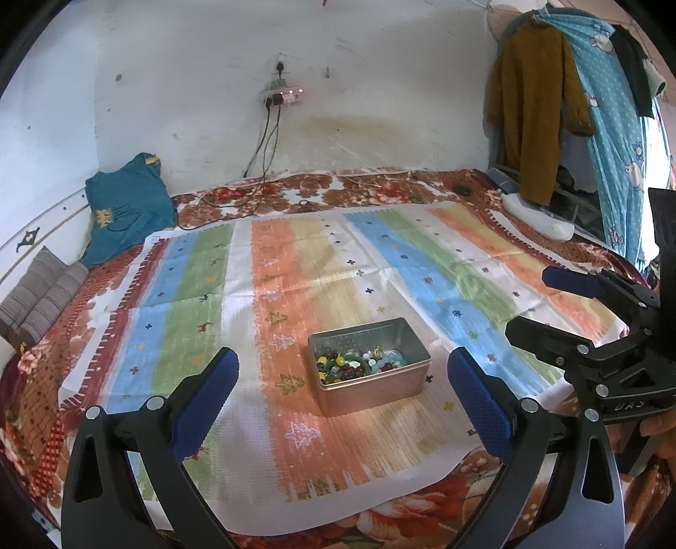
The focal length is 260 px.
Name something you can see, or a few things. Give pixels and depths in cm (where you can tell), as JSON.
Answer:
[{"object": "metal tin", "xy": [372, 393], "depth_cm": 28.8}, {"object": "floral bedspread", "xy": [338, 190], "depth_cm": 103.6}, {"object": "teal pillow", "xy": [123, 207]}, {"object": "striped cloth", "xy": [296, 270], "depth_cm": 58.3}]

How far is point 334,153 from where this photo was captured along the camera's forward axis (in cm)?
110.5

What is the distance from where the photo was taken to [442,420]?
27.4 centimetres

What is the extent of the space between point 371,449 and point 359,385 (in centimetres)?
8.1

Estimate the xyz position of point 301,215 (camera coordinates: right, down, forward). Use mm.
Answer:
(-141, -217, 869)

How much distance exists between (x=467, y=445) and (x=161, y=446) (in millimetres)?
303

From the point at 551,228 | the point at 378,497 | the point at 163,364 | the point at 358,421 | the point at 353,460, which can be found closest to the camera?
the point at 378,497

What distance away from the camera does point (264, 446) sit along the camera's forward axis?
0.246 meters

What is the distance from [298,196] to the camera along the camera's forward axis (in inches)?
39.13

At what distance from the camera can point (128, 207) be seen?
72.5cm

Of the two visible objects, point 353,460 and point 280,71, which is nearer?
point 353,460

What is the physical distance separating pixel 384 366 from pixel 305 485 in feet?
0.670

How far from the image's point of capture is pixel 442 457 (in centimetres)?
22.1

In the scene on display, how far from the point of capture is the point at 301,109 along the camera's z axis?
3.113 feet

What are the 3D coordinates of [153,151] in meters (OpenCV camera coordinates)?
(-0.875, -0.586, 0.854)

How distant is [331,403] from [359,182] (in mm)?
992

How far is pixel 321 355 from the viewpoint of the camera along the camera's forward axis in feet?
1.161

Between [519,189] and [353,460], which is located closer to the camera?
[353,460]
